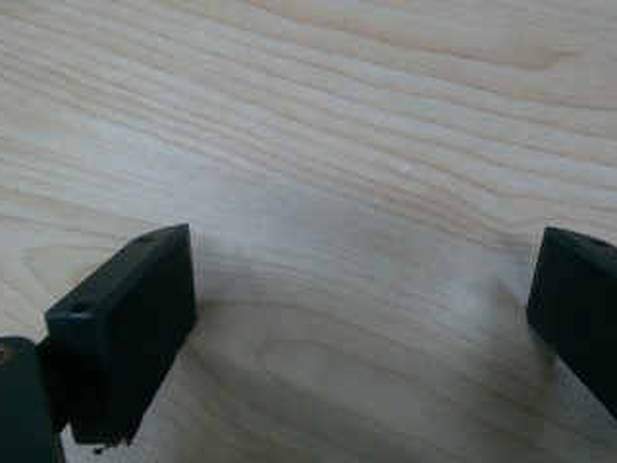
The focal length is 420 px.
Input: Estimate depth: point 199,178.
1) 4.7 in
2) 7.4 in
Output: 1
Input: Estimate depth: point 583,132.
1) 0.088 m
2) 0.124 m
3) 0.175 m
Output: 2
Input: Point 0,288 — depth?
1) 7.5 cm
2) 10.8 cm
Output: 2
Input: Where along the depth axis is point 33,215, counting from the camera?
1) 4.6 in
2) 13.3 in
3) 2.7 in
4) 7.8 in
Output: 1
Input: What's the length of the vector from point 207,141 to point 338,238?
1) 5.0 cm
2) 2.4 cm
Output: 1
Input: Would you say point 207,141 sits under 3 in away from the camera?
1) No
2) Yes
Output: 1
